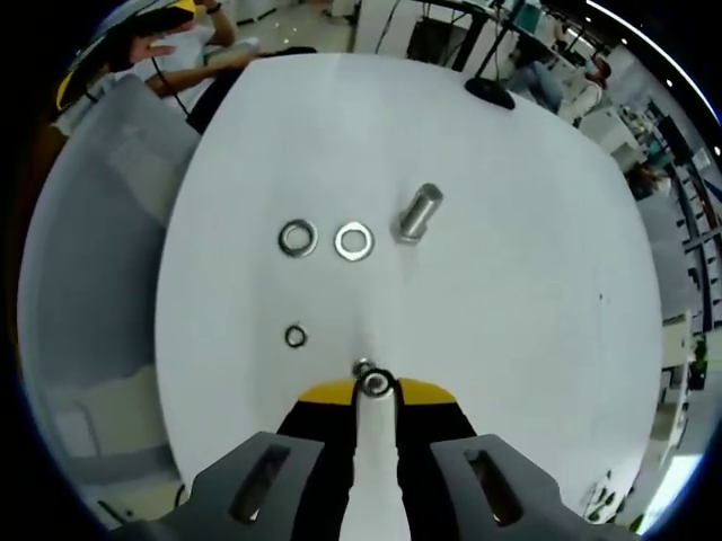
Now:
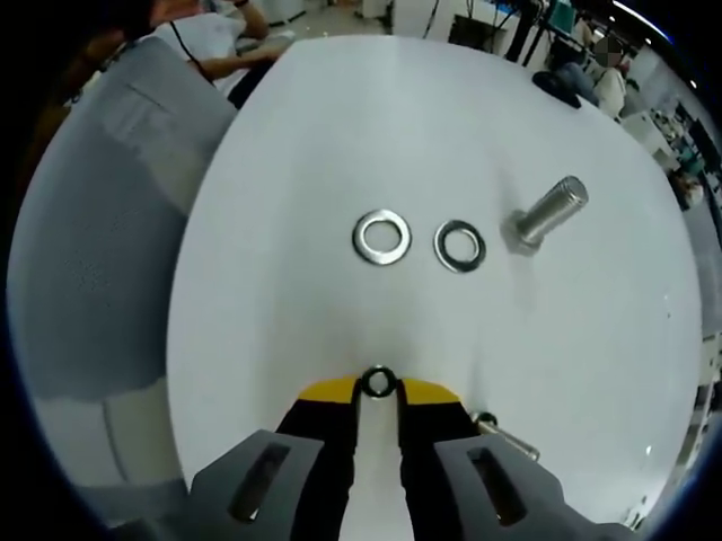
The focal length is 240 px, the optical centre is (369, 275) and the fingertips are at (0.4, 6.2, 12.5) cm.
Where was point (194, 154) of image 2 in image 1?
[168, 173]
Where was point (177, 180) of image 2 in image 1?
[154, 196]
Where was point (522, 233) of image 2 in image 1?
[405, 227]
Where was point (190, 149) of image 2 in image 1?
[164, 169]
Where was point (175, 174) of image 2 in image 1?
[153, 191]
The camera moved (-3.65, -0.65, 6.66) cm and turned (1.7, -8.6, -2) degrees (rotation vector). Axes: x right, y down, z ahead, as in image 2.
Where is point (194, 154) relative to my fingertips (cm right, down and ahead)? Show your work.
Same point in image 1: (168, 173)
Lens distortion: too large to triangulate
Depth: about 16.5 cm
Right of the camera: about -17.1 cm
Down from the camera: about -11.8 cm
From the fingertips = (right, down, depth) - fingertips = (-17.1, -11.8, 16.5) - (0.4, 6.2, 12.5) = (-17.5, -18.0, 4.0) cm
Between the fingers? no
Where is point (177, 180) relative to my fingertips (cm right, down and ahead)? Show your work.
Same point in image 1: (154, 196)
Lens distortion: too large to triangulate
Depth: about 15.4 cm
Right of the camera: about -17.7 cm
Down from the camera: about -8.7 cm
From the fingertips = (right, down, depth) - fingertips = (-17.7, -8.7, 15.4) - (0.4, 6.2, 12.5) = (-18.1, -14.9, 2.9) cm
Between the fingers? no
